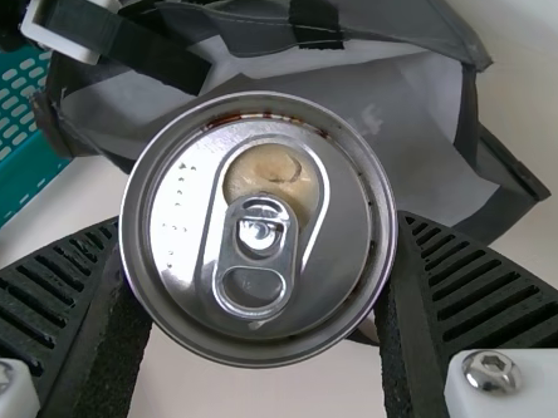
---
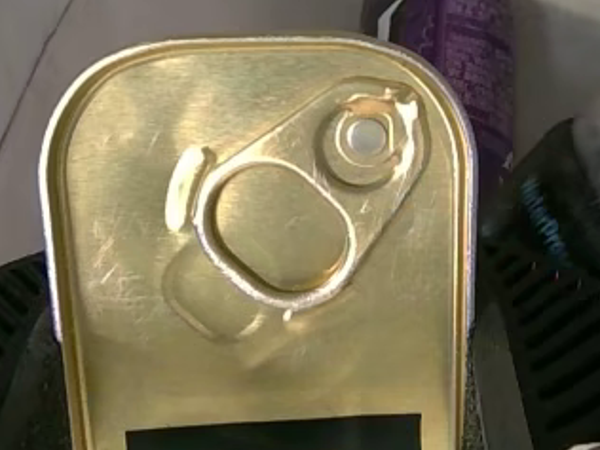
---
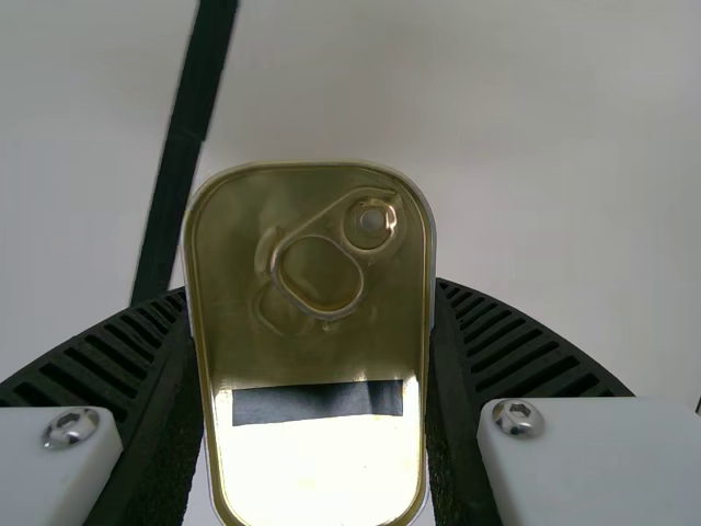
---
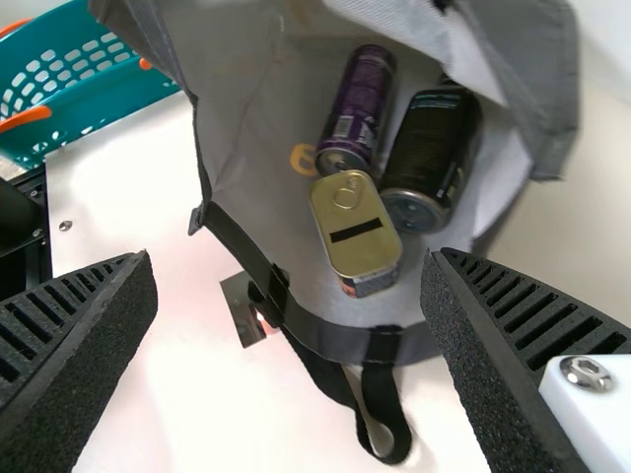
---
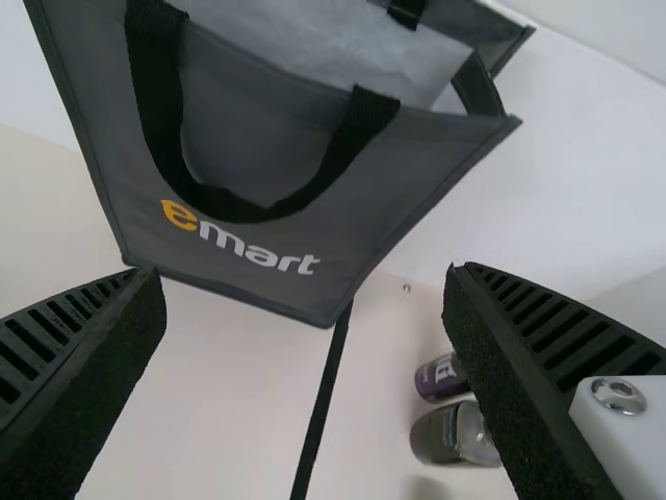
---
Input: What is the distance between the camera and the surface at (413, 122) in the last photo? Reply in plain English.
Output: Measured from the camera, the surface at (413, 122) in the last photo is 22.4 cm away.
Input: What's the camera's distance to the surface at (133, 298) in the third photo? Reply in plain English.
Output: The surface at (133, 298) in the third photo has a depth from the camera of 22.2 cm.
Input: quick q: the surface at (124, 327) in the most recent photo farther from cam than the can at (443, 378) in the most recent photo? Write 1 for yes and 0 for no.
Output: 0
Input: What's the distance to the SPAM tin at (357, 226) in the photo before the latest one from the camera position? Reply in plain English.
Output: Along the camera's viewing axis, the SPAM tin at (357, 226) in the photo before the latest one is 31.1 cm out.
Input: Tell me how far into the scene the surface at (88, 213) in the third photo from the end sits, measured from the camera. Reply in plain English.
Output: From where the picture was taken, the surface at (88, 213) in the third photo from the end is about 21.6 cm away.
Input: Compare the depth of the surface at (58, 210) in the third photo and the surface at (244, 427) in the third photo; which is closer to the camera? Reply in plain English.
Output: Checking the surface at (58, 210) in the third photo against the surface at (244, 427) in the third photo, the one with less depth is the surface at (244, 427) in the third photo.
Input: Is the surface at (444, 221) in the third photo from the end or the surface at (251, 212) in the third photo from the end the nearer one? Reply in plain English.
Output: Of the surface at (444, 221) in the third photo from the end and the surface at (251, 212) in the third photo from the end, the shallower in depth is the surface at (251, 212) in the third photo from the end.
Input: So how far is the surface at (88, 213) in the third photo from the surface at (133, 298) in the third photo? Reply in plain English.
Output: In the real scene, the surface at (88, 213) in the third photo and the surface at (133, 298) in the third photo are separated by 4.8 cm, point to point.
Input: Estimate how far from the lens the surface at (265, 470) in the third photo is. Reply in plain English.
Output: Along the camera's viewing axis, the surface at (265, 470) in the third photo is 10.0 cm out.
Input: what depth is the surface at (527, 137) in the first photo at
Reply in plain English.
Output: The picture puts the surface at (527, 137) in the first photo at a depth of 47.0 cm.
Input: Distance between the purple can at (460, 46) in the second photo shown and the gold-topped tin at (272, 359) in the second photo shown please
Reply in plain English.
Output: The distance from the purple can at (460, 46) in the second photo shown to the gold-topped tin at (272, 359) in the second photo shown is 16.4 cm.
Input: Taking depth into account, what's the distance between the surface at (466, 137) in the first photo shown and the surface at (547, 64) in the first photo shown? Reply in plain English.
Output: The distance of the surface at (466, 137) in the first photo shown from the surface at (547, 64) in the first photo shown is about 28.7 cm.
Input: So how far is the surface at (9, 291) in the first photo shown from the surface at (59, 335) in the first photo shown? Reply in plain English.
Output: The surface at (9, 291) in the first photo shown and the surface at (59, 335) in the first photo shown are 1.6 cm apart.
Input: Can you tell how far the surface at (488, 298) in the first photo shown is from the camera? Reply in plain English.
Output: The estimated depth of the surface at (488, 298) in the first photo shown from the camera is 8.4 cm.
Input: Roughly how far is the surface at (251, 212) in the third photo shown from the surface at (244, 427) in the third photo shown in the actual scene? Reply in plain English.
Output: Going straight from the surface at (251, 212) in the third photo shown to the surface at (244, 427) in the third photo shown covers 4.9 cm.
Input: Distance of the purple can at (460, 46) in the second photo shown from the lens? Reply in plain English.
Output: The purple can at (460, 46) in the second photo shown lies at roughly 23.4 cm from the camera.
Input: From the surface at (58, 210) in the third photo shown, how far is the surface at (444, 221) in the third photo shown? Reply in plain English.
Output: A string stretched from the surface at (58, 210) in the third photo shown to the surface at (444, 221) in the third photo shown would measure 19.7 cm.
